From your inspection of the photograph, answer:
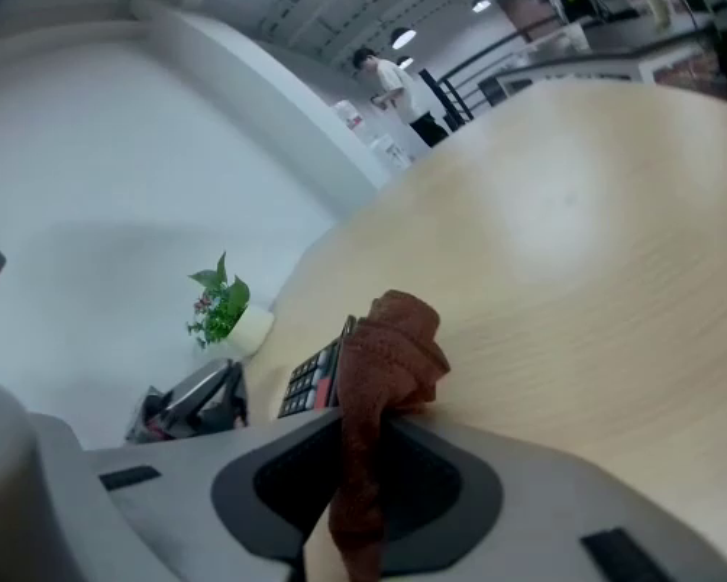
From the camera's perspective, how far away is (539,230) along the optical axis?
6.03 inches

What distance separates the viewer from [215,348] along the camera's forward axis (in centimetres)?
51.1

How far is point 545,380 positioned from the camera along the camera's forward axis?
0.093m

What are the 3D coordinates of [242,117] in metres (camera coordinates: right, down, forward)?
(-0.687, -0.989, 0.963)

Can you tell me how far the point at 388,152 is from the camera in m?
1.750

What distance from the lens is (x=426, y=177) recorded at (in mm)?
433

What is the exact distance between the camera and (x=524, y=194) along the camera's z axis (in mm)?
190

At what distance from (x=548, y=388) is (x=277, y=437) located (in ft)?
0.435

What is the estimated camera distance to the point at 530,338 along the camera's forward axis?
11.3cm

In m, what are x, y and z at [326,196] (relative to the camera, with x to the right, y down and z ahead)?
(-0.224, -0.578, 1.259)

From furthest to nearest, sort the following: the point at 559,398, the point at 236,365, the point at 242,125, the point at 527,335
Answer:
1. the point at 242,125
2. the point at 236,365
3. the point at 527,335
4. the point at 559,398

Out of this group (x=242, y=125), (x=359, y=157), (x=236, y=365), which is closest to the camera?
(x=236, y=365)

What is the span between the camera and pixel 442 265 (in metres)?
0.219

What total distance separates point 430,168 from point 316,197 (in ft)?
2.897

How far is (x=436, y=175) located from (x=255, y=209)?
0.732 m

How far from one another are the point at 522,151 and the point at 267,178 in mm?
1044

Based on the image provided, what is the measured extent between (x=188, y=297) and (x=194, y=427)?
18.21 inches

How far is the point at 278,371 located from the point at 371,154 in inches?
64.88

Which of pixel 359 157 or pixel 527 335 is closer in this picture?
pixel 527 335

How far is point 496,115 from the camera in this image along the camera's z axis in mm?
398

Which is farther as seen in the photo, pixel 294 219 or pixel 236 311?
pixel 294 219

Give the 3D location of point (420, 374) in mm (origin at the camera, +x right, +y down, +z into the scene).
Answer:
(27, 40, 98)
